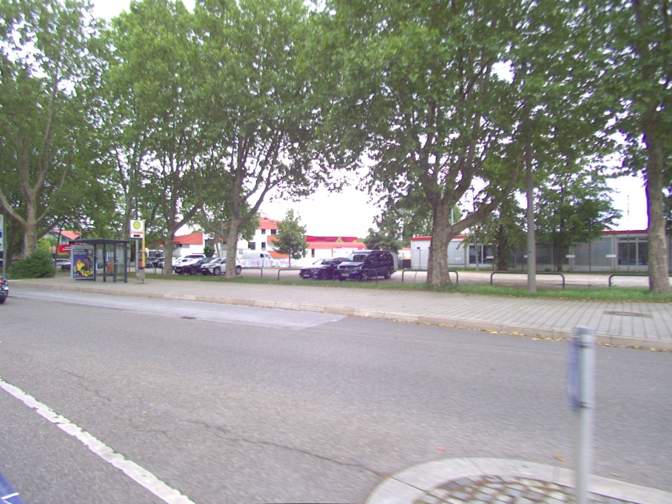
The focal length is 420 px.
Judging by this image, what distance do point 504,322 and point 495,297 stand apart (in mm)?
5497

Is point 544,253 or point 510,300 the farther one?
point 544,253

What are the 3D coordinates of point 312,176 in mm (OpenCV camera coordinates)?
(-1859, -5683, 32174)

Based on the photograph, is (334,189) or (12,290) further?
(334,189)

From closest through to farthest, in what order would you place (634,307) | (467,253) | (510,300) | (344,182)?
(634,307) < (510,300) < (344,182) < (467,253)

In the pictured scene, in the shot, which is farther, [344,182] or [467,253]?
[467,253]

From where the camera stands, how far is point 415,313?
10835 millimetres

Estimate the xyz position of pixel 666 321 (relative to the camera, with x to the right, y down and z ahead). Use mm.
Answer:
(7208, 1471, 9685)

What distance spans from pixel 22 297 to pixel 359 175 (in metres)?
15.6

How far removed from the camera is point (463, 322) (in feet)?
33.1

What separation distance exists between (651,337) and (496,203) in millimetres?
12451

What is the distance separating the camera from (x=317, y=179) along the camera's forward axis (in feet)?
101

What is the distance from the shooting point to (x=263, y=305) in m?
13.6

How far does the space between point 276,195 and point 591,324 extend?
20.0 metres

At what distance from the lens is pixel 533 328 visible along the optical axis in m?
9.23

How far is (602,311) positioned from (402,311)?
4963 millimetres

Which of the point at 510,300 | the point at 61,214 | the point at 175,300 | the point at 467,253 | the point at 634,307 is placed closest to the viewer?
the point at 634,307

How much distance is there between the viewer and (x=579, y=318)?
9.97 metres

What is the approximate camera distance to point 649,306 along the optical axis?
1226 cm

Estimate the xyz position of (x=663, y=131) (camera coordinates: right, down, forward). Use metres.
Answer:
(10.03, -3.61, 13.57)

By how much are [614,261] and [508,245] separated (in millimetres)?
8054

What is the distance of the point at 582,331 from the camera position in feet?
28.7

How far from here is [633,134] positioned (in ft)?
46.7
